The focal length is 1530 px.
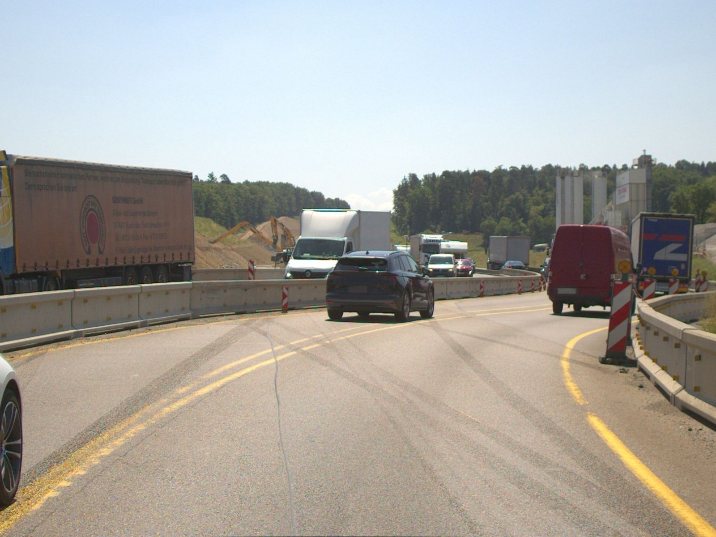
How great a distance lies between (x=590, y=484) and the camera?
1042 centimetres

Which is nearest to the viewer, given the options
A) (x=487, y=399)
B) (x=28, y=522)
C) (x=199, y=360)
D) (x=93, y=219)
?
(x=28, y=522)

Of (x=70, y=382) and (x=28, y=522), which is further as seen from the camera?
(x=70, y=382)

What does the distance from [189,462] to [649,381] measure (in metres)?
9.57

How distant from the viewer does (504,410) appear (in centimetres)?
1534

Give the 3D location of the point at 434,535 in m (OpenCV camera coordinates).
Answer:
(0.42, 1.46, 8.44)

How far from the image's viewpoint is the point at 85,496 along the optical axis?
31.3 ft

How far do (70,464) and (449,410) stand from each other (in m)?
5.20

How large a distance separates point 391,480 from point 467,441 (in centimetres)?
225

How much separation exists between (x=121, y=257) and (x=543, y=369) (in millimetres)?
24398

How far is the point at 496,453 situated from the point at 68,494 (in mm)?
3727

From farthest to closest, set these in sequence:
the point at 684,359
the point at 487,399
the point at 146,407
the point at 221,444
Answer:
the point at 684,359 > the point at 487,399 > the point at 146,407 > the point at 221,444

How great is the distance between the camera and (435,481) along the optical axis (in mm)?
10550

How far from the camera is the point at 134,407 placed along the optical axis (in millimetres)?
14763

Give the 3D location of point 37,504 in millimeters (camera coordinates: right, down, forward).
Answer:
(-1932, 1409, 9205)

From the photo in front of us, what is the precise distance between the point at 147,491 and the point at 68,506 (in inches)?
26.7

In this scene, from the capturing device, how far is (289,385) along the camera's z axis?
17390mm

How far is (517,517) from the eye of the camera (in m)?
9.07

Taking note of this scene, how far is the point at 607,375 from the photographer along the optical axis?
20.2 meters

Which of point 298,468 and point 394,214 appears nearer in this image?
point 298,468

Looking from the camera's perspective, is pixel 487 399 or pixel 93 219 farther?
pixel 93 219

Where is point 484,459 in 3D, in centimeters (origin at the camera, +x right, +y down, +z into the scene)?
(95, 143, 1161)

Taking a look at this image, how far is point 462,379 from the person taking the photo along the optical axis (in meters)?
18.8
